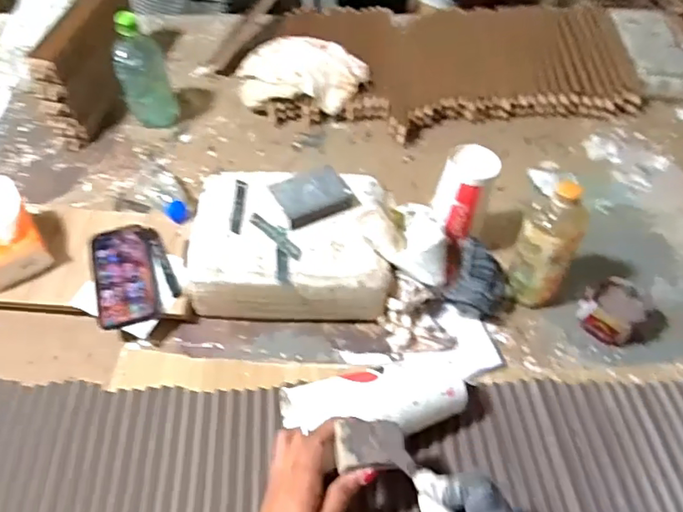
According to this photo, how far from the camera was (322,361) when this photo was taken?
0.74 meters

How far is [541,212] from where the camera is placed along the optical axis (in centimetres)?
72.1

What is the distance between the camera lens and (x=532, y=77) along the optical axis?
3.545 feet

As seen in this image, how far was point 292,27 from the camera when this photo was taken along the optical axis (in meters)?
1.16

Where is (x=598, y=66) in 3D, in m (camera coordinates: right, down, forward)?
(0.491, -0.364, 1.105)

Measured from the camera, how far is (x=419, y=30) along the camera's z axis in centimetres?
115.2

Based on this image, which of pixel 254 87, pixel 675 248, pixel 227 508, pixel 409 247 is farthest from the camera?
pixel 254 87

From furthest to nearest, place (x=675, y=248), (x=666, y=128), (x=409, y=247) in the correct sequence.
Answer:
(x=666, y=128) → (x=675, y=248) → (x=409, y=247)

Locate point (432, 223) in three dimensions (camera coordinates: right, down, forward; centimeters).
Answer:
(12.2, -4.4, 76.3)

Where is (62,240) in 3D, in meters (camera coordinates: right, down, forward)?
(-0.423, -0.023, 0.821)

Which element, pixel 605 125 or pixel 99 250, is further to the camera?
pixel 605 125

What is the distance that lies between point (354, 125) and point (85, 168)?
1.620 feet

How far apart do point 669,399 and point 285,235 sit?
48.0 cm

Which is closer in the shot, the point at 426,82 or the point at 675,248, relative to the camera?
the point at 675,248

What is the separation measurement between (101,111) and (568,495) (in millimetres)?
936

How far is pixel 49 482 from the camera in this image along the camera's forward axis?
0.53m

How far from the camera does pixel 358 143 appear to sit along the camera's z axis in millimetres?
1009

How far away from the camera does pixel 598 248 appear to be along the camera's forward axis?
953mm

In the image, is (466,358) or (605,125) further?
(605,125)

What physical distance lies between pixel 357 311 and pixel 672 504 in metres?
0.39

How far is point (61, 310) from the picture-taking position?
71.7 cm

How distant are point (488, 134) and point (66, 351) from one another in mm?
797

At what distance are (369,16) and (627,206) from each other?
62.4 centimetres
